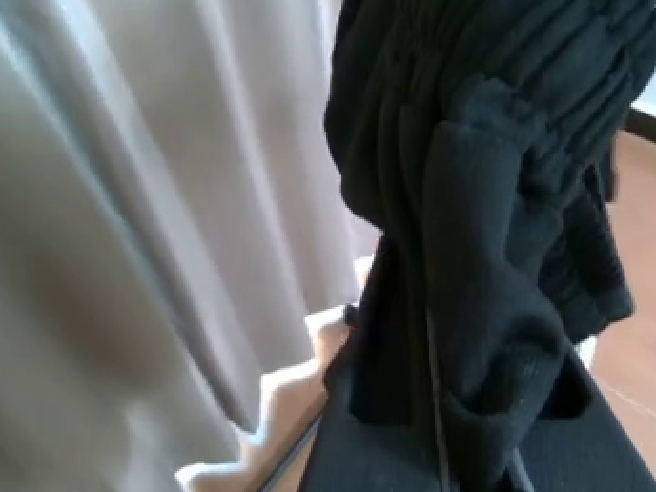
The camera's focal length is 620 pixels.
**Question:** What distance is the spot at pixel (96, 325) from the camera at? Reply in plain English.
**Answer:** In this image, the depth of the spot at pixel (96, 325) is roughly 85.1 cm.

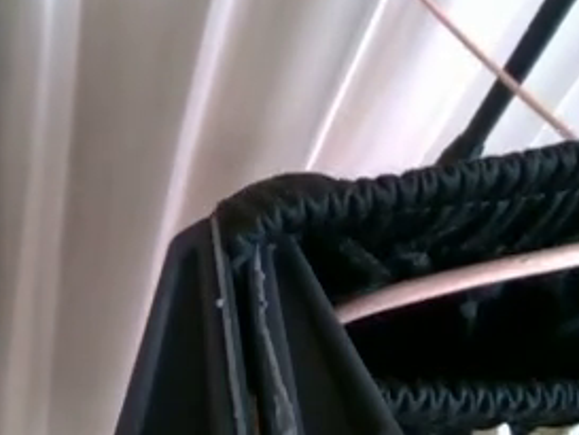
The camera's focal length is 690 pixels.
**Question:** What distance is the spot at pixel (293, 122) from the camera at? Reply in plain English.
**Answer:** In this image, the depth of the spot at pixel (293, 122) is roughly 75.6 cm.

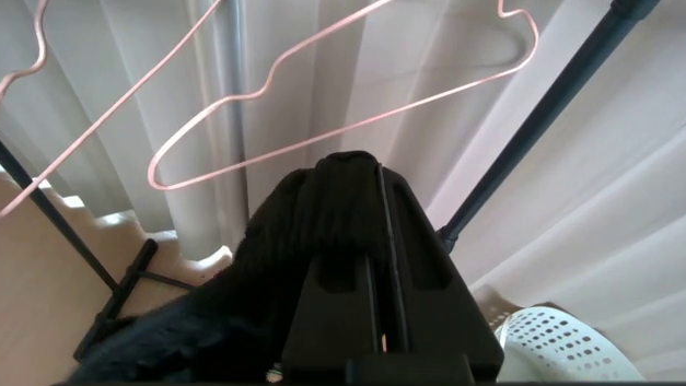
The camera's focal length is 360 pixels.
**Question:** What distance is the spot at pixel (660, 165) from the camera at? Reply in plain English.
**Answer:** In this image, the depth of the spot at pixel (660, 165) is roughly 48.3 cm.

